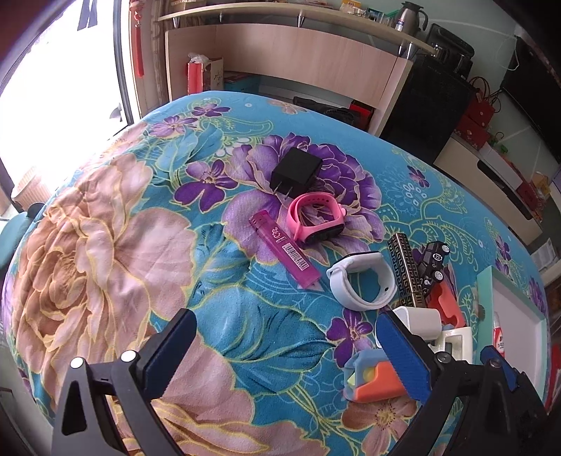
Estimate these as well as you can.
Operator: An arrow in the image starts at the purple lighter at 269,232 and ends at the white watch at 361,262. Ignoring vertical movement, which way does it point, left or right?
Robot: Right
Operator: A crop window is centered on the white watch at 361,262. To re-center it on the purple lighter at 269,232, which way should it slide, right or left?
Robot: Left
